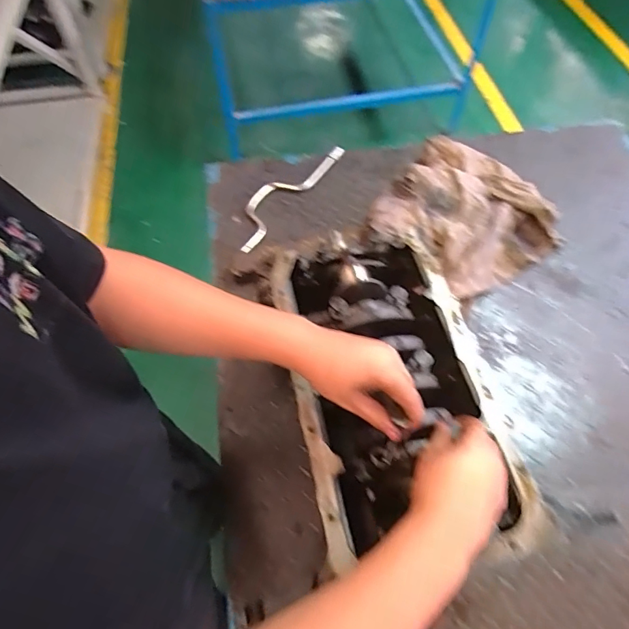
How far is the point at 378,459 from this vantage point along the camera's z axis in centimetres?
49.0

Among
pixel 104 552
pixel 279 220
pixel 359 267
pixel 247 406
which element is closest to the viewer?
pixel 104 552

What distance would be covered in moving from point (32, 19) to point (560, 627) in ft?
9.32

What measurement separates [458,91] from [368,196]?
1216mm

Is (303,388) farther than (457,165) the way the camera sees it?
No

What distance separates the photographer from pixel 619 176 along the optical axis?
107.0cm

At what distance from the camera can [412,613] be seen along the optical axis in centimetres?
32.1

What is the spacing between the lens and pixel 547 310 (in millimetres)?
907

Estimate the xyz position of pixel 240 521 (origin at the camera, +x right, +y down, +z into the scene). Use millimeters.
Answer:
(-118, 328, 717)

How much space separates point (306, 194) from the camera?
1064mm

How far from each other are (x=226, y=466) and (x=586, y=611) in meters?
0.58

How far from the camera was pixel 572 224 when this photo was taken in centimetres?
106.7

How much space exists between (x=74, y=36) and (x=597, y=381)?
2.54m

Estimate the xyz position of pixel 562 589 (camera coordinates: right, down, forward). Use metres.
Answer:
(0.361, 0.401, 0.658)

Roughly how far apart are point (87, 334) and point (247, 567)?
48.1 cm

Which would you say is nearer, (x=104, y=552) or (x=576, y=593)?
(x=104, y=552)

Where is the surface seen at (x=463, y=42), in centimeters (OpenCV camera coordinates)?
(79.5, -145.2, 240.5)

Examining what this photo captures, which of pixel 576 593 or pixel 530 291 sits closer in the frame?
pixel 576 593

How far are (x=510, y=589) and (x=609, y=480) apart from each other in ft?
0.81

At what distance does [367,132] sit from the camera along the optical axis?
7.252ft

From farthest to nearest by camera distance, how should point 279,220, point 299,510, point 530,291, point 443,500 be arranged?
point 279,220 > point 530,291 > point 299,510 > point 443,500

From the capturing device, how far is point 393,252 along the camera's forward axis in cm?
65.5

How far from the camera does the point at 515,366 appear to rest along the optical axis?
33.37 inches
